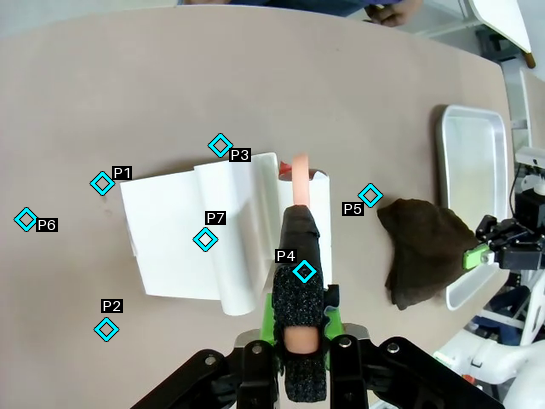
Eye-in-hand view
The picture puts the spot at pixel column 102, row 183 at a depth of 0.231 meters.
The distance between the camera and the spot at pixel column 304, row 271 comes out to 0.116 meters.
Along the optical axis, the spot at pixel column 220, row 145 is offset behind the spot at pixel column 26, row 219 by 0.077 meters.
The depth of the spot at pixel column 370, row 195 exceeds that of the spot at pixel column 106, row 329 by 0.134 meters.
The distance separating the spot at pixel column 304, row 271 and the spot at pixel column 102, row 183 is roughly 0.197 meters.
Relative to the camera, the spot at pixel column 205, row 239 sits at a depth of 0.217 meters.
